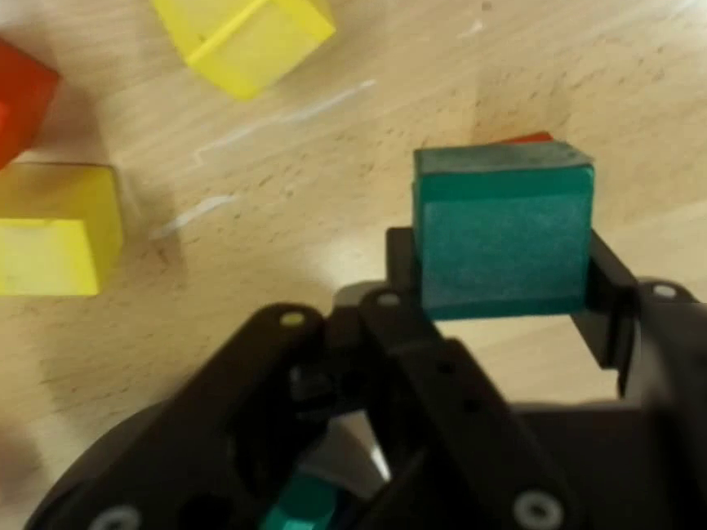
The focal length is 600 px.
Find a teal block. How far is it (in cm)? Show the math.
Position in the image: (505, 239)
Edges: (414, 234), (591, 226)
Size in the image = sqrt((591 - 414)**2 + (234 - 226)**2) = 177 px
Real size ~ 4.4 cm
Distance = focal length * real size / size in the image = 600 * 4.4 / 177 = 14.9 cm
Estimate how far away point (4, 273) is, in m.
0.21
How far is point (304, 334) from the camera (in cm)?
10.9
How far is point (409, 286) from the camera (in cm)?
13.1
